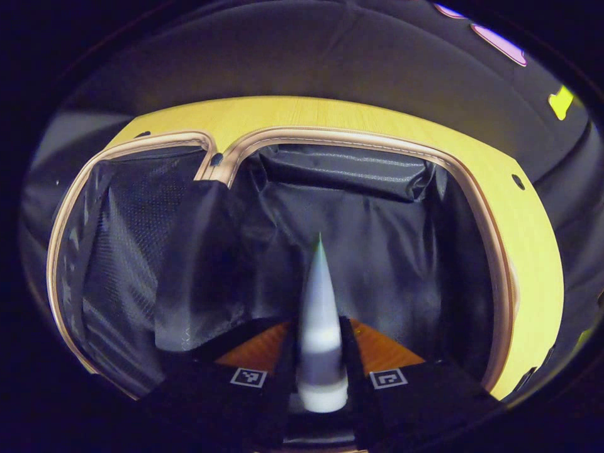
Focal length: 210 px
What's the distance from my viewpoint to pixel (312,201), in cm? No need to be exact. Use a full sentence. In this image, the depth of pixel (312,201) is roughly 20 cm.
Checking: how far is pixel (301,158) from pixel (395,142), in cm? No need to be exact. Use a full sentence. The actual distance between pixel (301,158) and pixel (395,142) is close to 9 cm.
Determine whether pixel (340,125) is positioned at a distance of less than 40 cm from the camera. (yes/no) Yes.
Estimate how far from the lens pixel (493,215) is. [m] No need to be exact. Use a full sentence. From where the picture was taken, pixel (493,215) is about 0.12 m away.
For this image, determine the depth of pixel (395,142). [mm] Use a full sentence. The range from the camera to pixel (395,142) is 161 mm.
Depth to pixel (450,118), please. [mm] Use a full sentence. The estimated depth of pixel (450,118) from the camera is 294 mm.
